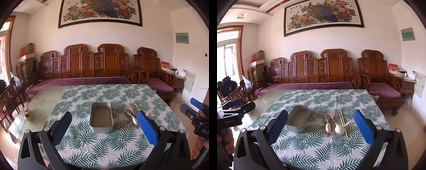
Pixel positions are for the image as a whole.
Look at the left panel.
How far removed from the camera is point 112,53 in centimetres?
144.1

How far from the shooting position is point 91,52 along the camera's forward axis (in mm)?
1433

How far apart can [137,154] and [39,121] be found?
2.061ft

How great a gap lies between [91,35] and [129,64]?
95.4 cm

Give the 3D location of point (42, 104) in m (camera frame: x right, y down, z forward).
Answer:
(-0.569, 0.139, 0.569)

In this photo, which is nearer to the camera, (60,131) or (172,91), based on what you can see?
(60,131)

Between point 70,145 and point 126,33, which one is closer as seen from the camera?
point 70,145

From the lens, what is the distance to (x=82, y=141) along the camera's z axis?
1.076ft

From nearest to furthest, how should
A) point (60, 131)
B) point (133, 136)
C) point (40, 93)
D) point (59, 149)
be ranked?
point (60, 131) → point (59, 149) → point (133, 136) → point (40, 93)

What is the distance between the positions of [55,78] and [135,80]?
159.5 centimetres

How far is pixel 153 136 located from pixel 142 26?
6.496 feet

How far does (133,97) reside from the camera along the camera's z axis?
2.238ft

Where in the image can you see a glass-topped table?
[43, 104]

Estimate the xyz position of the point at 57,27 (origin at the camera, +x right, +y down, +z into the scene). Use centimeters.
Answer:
(-103.5, -137.1, 115.7)

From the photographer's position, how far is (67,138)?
0.329m

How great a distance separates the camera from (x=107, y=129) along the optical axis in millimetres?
363

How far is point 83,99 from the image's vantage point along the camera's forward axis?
0.667 m

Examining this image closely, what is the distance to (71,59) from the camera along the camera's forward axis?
4.761 ft
